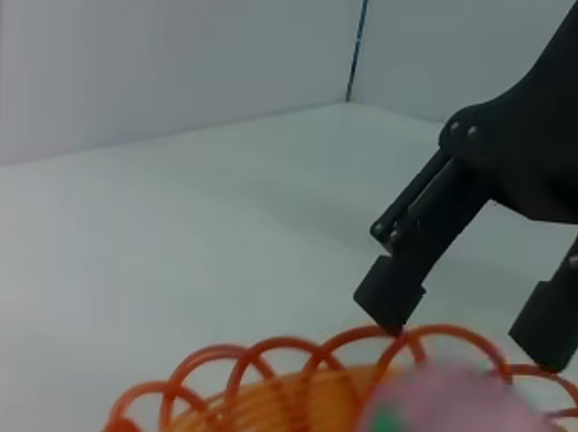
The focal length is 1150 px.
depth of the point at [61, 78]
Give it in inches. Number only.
24
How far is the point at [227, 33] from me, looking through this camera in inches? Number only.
28
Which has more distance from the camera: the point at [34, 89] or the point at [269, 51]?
point at [269, 51]
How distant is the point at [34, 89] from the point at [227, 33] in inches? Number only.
6
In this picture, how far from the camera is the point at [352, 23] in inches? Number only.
34
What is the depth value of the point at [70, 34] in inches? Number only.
24
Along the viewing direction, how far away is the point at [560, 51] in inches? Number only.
12
